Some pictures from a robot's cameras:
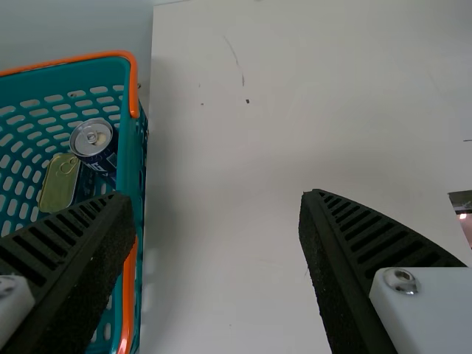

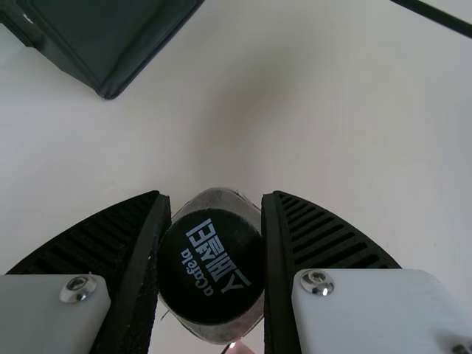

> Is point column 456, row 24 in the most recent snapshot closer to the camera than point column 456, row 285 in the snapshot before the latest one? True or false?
False
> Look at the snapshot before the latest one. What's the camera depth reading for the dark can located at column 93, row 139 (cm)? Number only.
35
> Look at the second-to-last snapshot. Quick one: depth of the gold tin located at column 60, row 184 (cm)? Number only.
45
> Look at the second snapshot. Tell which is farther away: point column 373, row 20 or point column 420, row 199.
point column 373, row 20
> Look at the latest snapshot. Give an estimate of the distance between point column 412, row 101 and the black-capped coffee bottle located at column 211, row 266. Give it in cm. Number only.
28
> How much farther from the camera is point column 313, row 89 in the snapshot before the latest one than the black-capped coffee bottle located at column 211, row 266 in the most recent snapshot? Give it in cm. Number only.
26
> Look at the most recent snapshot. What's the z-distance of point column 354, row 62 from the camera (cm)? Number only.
30
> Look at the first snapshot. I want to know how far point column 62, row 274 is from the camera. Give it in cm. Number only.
7
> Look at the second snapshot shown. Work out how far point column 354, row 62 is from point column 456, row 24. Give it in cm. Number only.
12
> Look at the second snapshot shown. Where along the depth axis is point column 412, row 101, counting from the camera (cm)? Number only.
28
